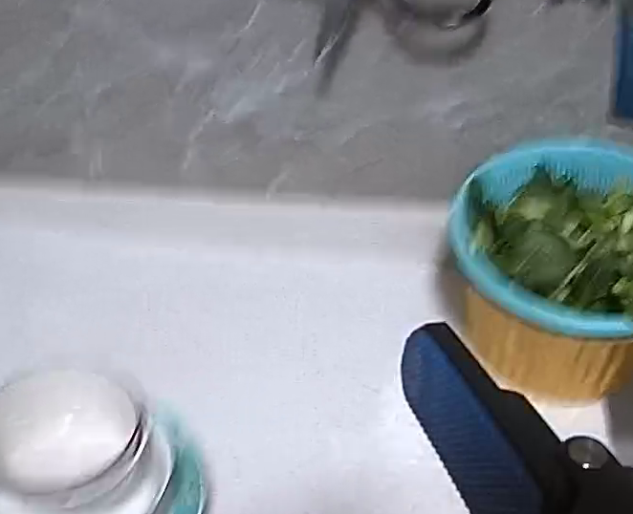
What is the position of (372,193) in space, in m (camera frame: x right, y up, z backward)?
(0.079, 0.086, -0.821)

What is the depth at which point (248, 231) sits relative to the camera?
2.825ft

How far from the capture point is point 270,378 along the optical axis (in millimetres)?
649

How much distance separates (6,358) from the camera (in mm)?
651

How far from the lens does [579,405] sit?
59.9 centimetres

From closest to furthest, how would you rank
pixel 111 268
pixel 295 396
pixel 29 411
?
pixel 29 411, pixel 295 396, pixel 111 268

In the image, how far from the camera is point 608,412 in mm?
586

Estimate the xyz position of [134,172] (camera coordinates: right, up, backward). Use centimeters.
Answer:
(-27.3, 12.6, -85.4)

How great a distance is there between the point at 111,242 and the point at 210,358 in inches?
12.51

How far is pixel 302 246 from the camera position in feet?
2.824

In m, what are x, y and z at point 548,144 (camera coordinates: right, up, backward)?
(0.307, 0.130, -0.720)

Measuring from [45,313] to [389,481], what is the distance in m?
0.494

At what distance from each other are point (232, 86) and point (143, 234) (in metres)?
0.281

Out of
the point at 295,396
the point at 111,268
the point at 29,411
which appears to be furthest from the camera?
the point at 111,268

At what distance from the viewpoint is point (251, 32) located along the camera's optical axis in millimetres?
716

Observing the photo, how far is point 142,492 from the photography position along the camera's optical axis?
44.1 cm

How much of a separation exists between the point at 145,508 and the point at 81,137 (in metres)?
0.602

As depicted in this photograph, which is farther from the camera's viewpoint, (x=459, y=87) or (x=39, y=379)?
(x=459, y=87)

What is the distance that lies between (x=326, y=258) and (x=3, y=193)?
21.74 inches

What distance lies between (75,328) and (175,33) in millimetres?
412

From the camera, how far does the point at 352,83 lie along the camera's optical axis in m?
0.739

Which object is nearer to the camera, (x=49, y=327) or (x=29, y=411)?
(x=29, y=411)
